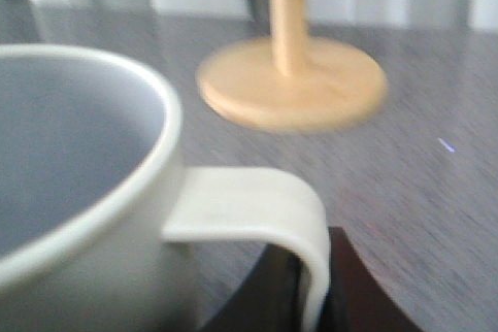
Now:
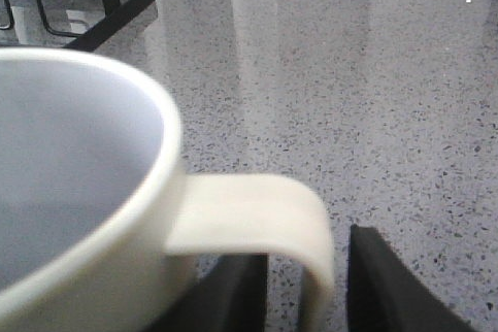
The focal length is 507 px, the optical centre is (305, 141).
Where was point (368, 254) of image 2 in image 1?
on the gripper
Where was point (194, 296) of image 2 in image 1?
on the gripper
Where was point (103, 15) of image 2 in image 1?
out of view
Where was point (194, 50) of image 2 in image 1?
out of view
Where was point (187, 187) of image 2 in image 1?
moved
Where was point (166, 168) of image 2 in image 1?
moved
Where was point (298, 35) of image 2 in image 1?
hidden
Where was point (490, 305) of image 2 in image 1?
out of view
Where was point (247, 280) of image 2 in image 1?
on the gripper
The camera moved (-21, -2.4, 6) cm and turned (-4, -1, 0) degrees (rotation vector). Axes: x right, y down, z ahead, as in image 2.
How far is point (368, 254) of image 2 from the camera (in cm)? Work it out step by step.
In image 1: it moves with the camera, so can't triangulate
Depth ~ 9.9 cm
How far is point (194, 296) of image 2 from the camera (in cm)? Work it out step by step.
In image 1: it moves with the camera, so can't triangulate
Depth ~ 8.2 cm
